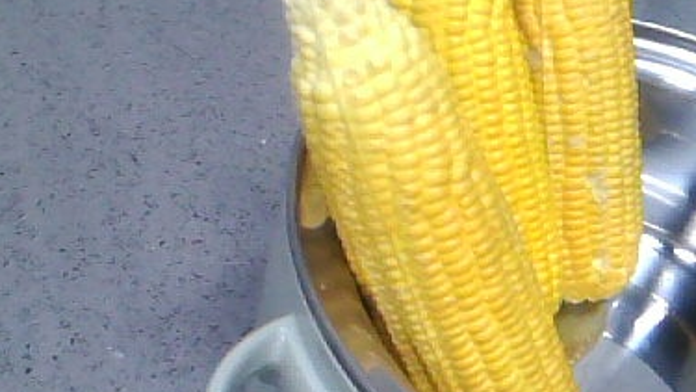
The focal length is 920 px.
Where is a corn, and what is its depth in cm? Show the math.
Position in the image: (418, 203)
Endpoints: (338, 235), (486, 166)
Span in the image = √((486 - 338)² + (235 - 166)²) = 163 px
Actual span ≈ 4.5 cm
Distance from the camera = focal length · actual span / span in the image = 920 · 4.5 / 163 = 25.4 cm
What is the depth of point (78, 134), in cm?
45.6
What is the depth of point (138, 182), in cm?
44.1
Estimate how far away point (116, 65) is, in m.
0.499
